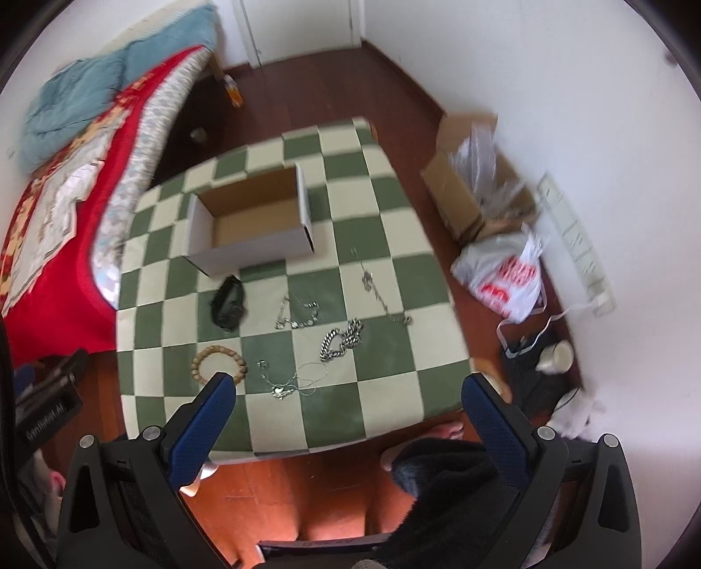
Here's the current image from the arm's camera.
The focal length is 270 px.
Between pixel column 403, row 465 and pixel column 390, row 528, the one that comes first in depth is pixel column 403, row 465.
Pixel column 365, row 259 lies at roughly 14.4 inches from the camera.
Seen from the camera, pixel column 289, row 405 lies at a depth of 12.1 inches.
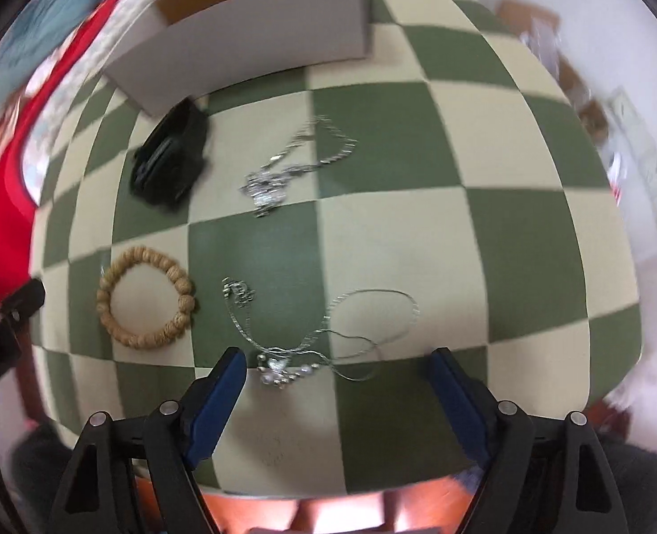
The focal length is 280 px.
Pixel column 408, row 355 lies at roughly 4.4 inches from the camera.
Seen from the camera, pixel column 284, row 408 lies at a depth of 4.5 inches.
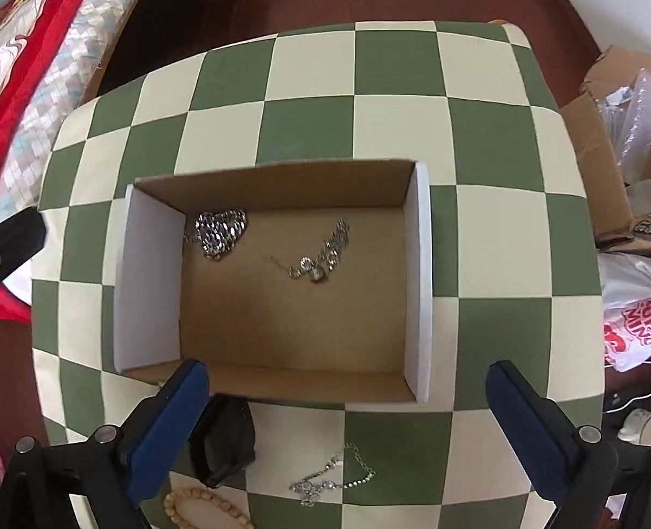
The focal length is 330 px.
Pixel column 609, row 277 lies at roughly 17.8 inches from the camera.
Seen from the camera, pixel column 398, row 45 lies at a depth of 9.3 inches.
